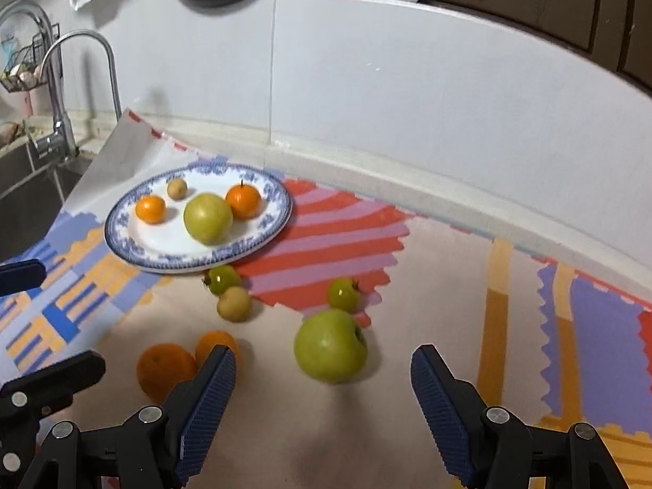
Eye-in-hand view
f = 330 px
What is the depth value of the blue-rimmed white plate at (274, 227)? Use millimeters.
~326 mm

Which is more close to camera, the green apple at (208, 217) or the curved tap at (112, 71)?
The green apple

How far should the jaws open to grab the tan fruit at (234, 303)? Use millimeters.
~28 mm

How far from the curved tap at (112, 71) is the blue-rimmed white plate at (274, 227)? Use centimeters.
~34.7 cm

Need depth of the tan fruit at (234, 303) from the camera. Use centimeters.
~23.9 cm

